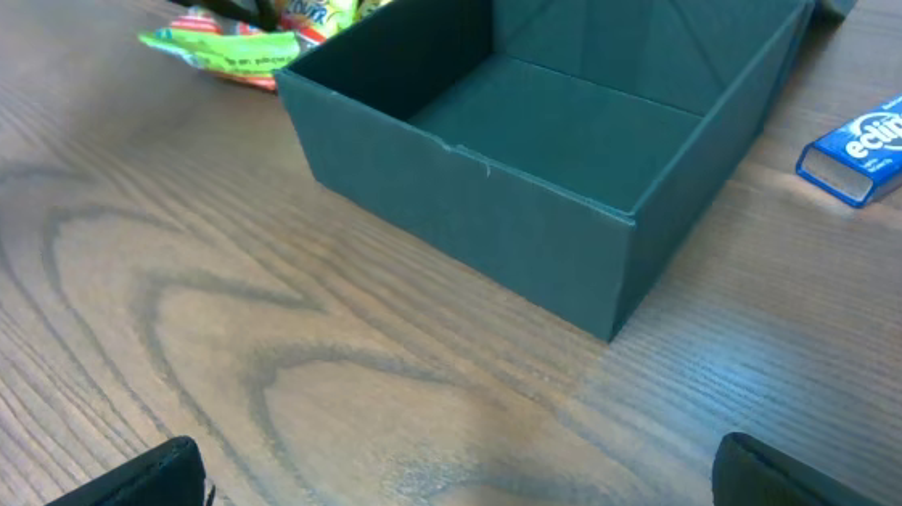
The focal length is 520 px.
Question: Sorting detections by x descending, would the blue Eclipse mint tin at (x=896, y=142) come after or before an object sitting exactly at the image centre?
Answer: Before

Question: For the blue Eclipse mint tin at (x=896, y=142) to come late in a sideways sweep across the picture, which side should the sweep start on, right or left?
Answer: Left

